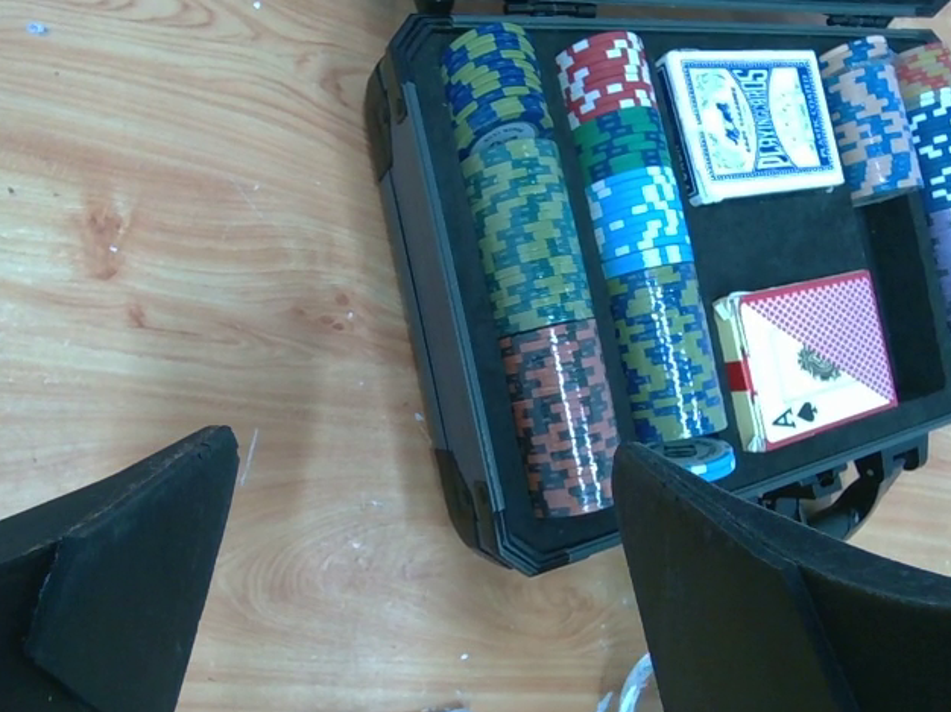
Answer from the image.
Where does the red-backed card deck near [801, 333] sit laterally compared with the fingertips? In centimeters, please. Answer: 15.9 cm right
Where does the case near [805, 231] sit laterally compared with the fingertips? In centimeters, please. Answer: 17.3 cm right
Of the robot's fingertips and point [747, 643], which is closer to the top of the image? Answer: the robot's fingertips
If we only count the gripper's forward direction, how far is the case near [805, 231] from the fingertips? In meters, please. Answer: ~0.164 m
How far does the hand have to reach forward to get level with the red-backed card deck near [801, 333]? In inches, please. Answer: ~4.4 in
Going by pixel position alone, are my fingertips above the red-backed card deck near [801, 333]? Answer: no
